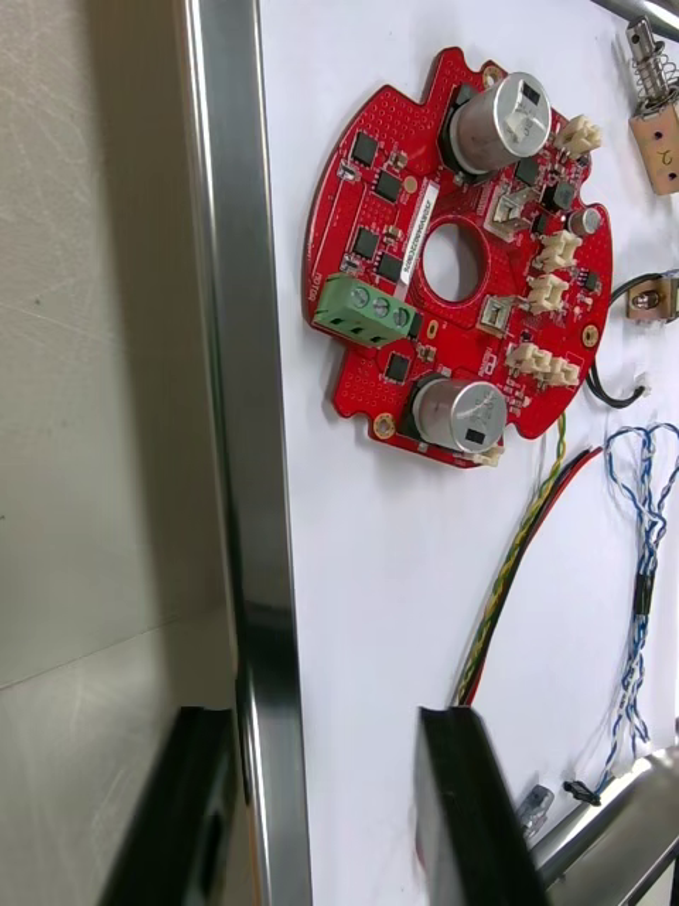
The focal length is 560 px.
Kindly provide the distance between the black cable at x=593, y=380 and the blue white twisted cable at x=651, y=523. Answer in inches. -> 3.4 inches.
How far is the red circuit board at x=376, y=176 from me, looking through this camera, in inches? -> 4.8 inches.
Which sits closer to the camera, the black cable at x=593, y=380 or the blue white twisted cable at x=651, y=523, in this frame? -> The black cable.
